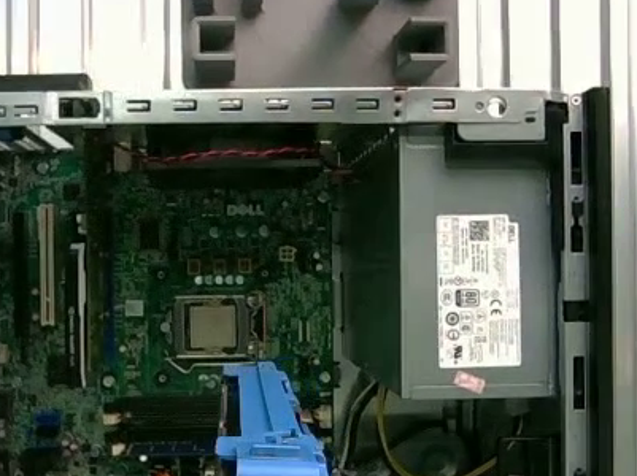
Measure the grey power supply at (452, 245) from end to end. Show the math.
True span ~ 12.6 cm
Edge pixels: (452, 146), (452, 397)
Span in pixels = 397 - 146 = 251 px
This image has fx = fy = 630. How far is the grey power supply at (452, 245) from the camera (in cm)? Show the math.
Depth = focal length * true span / span in pixels = 630 * 12.6 / 251 = 31.6 cm
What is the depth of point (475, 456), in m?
0.465
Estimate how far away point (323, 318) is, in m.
0.458
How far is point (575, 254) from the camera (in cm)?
31.0
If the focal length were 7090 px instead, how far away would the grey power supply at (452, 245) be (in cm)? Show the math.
Depth = focal length * true span / span in pixels = 7090 * 12.6 / 251 = 355.9 cm
